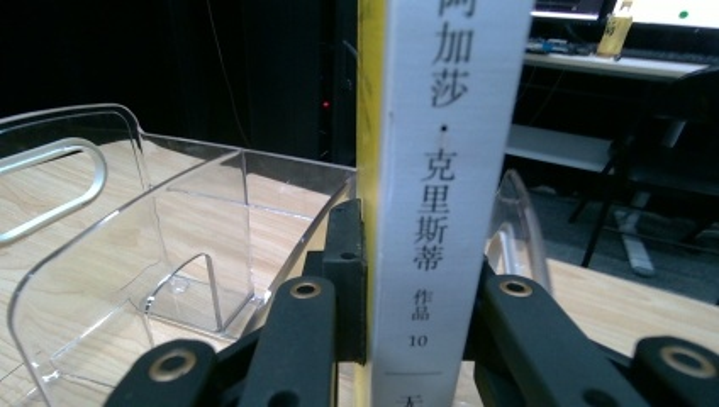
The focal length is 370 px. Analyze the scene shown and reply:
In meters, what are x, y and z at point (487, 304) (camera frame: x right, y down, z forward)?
(0.025, 0.019, 0.071)

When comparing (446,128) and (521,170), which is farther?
(521,170)

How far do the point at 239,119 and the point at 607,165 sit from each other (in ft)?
4.931

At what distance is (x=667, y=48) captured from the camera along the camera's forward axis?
1.389 m

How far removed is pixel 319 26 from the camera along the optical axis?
4.723 feet

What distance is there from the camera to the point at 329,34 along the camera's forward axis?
5.012ft

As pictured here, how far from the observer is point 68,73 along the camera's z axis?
1.097m

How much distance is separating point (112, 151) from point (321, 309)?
0.685ft

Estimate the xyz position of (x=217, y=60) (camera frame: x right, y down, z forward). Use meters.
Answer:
(-0.567, -0.576, 1.477)

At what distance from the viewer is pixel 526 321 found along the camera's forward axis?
0.205 feet

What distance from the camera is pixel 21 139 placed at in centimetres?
17.5

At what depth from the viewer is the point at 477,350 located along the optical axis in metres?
0.075

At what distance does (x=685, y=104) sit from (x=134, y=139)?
1.441 m

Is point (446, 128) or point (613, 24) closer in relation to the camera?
point (446, 128)

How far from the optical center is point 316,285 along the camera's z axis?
0.073 metres

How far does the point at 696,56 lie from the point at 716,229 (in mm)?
777

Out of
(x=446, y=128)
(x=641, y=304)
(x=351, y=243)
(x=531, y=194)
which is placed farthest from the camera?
(x=531, y=194)

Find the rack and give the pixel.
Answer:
[151, 246]
